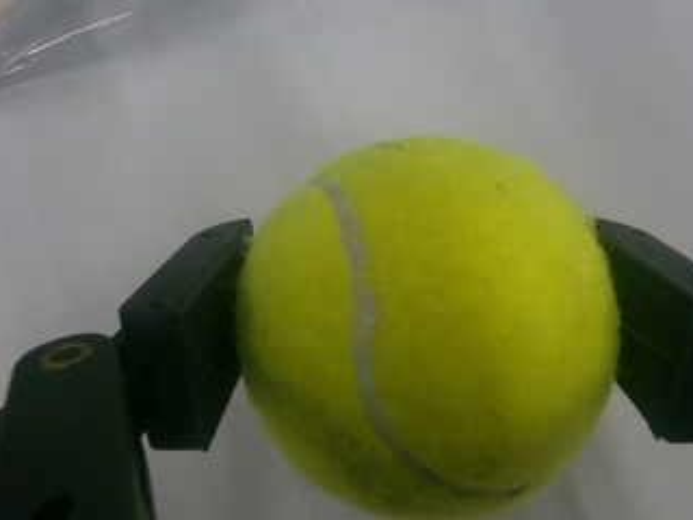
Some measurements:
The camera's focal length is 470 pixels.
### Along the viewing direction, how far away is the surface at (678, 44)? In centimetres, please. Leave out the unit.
12.1

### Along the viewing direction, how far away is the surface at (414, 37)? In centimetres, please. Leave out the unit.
13.0

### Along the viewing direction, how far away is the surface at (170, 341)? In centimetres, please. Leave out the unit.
7.0

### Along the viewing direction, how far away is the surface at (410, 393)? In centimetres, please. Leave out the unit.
6.1

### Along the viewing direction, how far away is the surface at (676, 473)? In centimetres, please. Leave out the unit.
10.7

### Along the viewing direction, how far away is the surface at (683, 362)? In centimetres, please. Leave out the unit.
6.8

